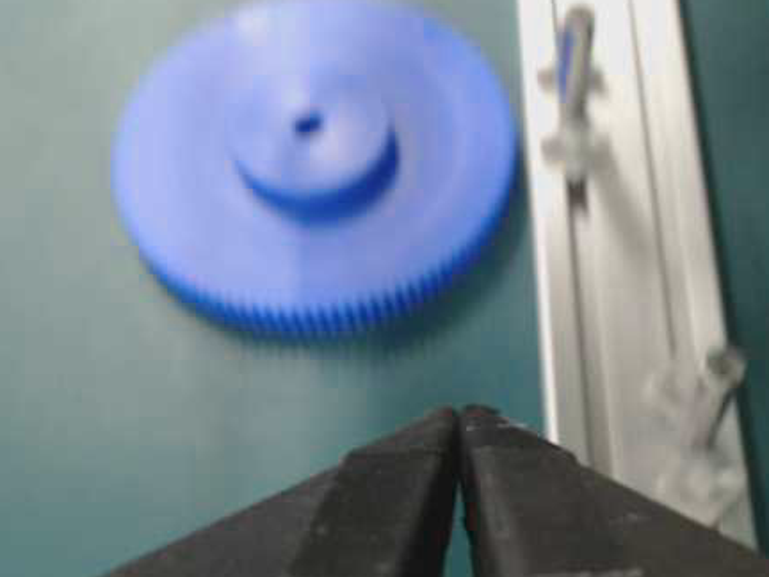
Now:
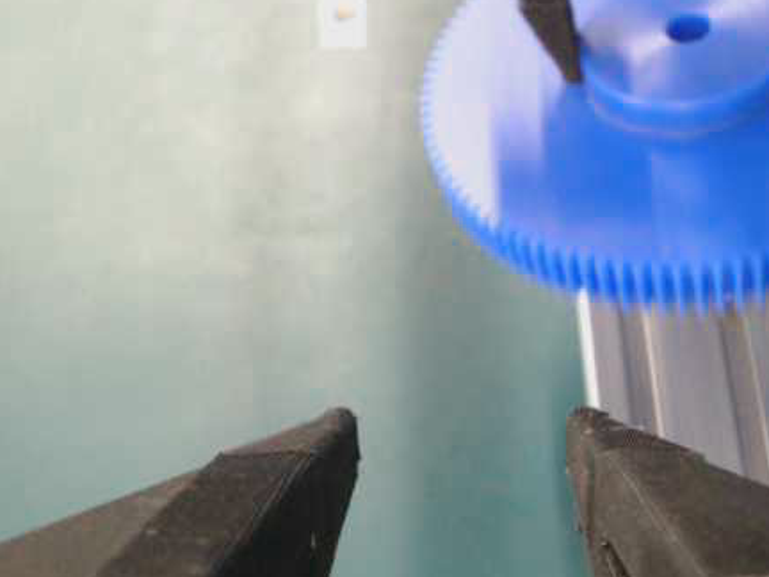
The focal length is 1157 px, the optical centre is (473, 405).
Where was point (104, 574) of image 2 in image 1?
on the gripper
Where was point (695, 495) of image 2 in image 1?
on the gripper
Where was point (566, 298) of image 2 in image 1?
hidden
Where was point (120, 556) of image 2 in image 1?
on the gripper
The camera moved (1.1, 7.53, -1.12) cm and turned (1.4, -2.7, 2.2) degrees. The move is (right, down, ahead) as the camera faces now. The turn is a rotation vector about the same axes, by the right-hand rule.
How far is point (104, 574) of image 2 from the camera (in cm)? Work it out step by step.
In image 1: it moves with the camera, so can't triangulate
Depth by eye ≈ 8.7 cm
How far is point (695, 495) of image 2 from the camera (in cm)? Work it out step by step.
In image 1: it moves with the camera, so can't triangulate
Depth by eye ≈ 10.9 cm
